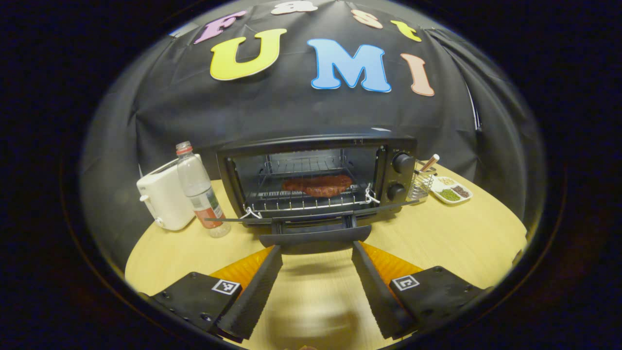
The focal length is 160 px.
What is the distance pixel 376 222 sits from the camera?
31.2 cm

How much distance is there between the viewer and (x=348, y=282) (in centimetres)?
18.4

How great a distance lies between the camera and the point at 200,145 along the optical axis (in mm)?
540

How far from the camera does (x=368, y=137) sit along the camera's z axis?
0.773ft

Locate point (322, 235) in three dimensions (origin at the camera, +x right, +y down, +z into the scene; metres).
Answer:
(0.011, 0.063, 0.141)

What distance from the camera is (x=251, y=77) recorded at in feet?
1.489

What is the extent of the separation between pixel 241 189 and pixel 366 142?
0.249m

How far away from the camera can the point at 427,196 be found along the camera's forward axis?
34.9 cm

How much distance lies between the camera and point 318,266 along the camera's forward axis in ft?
0.734

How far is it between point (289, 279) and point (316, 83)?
2.215ft

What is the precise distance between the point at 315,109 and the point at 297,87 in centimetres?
12.6

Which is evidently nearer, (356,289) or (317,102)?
(356,289)

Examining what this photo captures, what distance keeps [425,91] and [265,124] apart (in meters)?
0.823

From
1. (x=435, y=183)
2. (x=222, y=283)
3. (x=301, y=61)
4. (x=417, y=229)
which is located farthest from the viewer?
(x=301, y=61)

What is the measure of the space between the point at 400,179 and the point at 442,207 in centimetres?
21.7

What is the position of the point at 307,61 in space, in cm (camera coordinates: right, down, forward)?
(-1.5, -52.9, 45.7)

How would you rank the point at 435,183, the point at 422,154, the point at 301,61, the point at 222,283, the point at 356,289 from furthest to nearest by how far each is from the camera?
the point at 422,154
the point at 301,61
the point at 435,183
the point at 356,289
the point at 222,283

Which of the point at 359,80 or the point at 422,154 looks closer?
the point at 359,80

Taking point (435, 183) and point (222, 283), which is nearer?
point (222, 283)

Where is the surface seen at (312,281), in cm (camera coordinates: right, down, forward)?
(0.2, 18.4, 19.3)

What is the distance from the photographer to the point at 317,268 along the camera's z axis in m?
0.219

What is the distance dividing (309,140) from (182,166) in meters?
0.252

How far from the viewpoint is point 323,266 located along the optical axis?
0.222 meters
